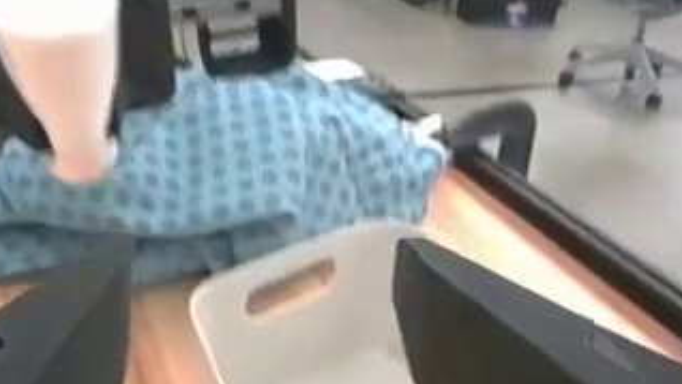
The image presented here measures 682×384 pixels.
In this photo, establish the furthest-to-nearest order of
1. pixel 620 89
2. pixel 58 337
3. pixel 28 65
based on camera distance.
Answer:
pixel 620 89, pixel 28 65, pixel 58 337

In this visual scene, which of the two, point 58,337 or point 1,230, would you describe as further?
point 1,230

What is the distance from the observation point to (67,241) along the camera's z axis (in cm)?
41.3

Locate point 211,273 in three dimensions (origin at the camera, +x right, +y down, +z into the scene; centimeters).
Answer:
(-8.6, 5.3, 45.1)

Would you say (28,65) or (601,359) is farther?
(28,65)

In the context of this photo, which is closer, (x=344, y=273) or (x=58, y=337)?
(x=58, y=337)

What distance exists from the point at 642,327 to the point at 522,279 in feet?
0.233

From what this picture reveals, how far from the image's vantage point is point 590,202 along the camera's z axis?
8.202 feet

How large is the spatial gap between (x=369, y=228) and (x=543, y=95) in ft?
10.328

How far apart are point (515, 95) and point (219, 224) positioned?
121.00 inches

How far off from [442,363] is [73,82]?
88 millimetres

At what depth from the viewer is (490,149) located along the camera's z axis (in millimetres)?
647

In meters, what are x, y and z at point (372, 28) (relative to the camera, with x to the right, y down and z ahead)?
(0.164, -0.950, 4.088)

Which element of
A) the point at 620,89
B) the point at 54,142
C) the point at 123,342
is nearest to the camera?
the point at 123,342

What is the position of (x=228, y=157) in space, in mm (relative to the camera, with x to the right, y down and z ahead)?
(-69, -21, 414)

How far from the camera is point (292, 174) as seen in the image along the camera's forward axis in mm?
415

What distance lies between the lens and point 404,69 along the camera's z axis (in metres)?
3.496

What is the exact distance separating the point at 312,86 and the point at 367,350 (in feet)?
0.612

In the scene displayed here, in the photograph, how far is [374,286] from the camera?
383 millimetres

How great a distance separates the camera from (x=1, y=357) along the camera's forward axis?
6.2cm

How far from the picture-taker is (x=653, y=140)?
9.847 ft

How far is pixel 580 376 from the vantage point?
0.072m

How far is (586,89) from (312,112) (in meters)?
3.268
